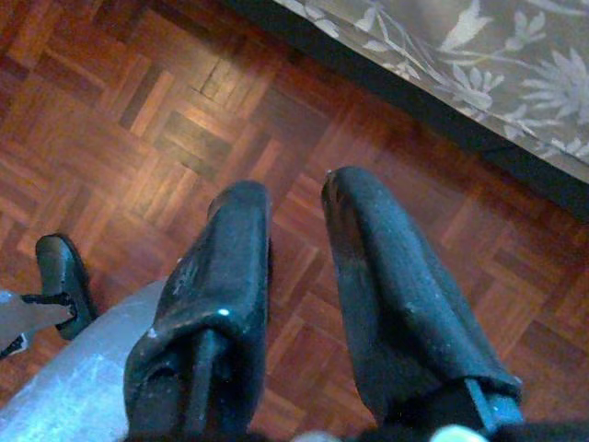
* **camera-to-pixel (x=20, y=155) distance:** 681 mm.
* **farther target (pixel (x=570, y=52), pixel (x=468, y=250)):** Pixel (x=468, y=250).
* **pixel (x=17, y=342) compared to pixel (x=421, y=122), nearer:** Pixel (x=17, y=342).
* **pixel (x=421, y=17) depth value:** 371 mm.
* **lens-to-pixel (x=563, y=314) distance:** 717 mm.
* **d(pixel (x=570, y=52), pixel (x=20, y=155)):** 829 mm.
